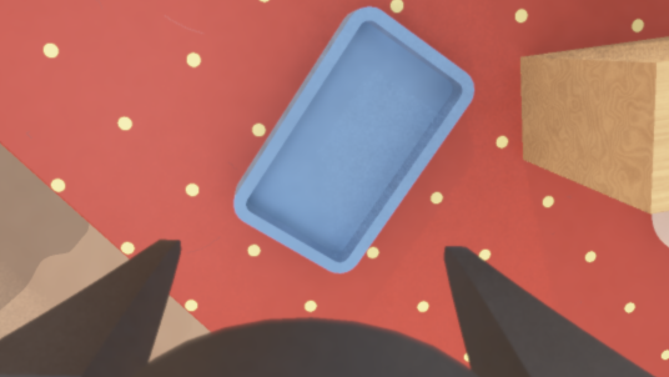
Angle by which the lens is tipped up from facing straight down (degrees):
17
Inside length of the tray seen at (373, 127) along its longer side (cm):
13.2
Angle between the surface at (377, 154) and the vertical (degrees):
90
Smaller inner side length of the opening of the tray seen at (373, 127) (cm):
7.4
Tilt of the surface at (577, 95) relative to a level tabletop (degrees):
90
